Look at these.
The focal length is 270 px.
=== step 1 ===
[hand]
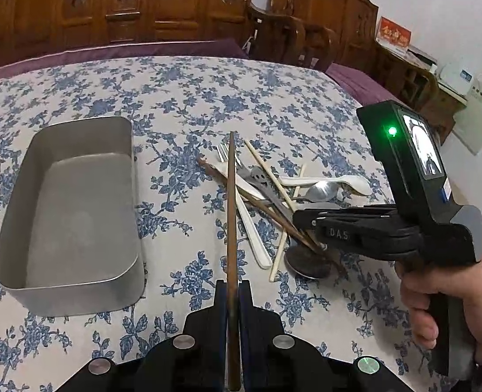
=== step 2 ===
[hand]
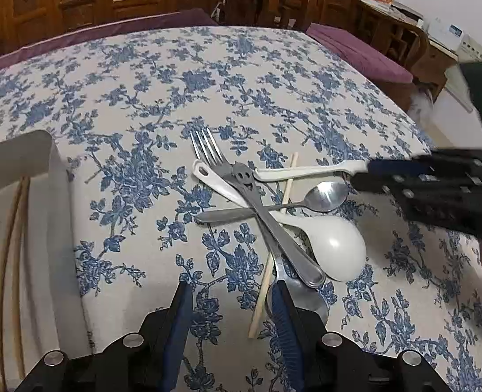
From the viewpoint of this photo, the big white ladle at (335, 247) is 8.0 inches away.
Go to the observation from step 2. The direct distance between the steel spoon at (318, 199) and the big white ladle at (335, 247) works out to 2.2 inches.
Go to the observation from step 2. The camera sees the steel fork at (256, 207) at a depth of 9.1 inches.
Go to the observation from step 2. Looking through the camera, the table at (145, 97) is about 12.6 inches away.
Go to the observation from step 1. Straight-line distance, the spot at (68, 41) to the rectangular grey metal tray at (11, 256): 48.6 inches.
